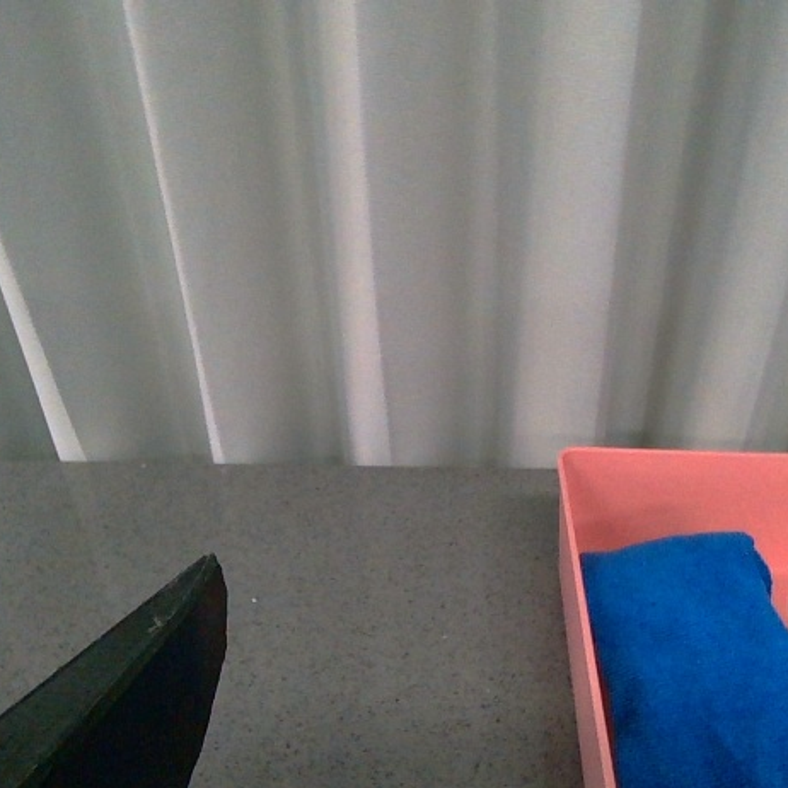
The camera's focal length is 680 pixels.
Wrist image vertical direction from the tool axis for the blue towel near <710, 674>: down
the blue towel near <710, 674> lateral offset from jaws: 13.2 cm right
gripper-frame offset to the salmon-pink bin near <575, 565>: 7.0 cm right, 20.0 cm down, 22.1 cm forward
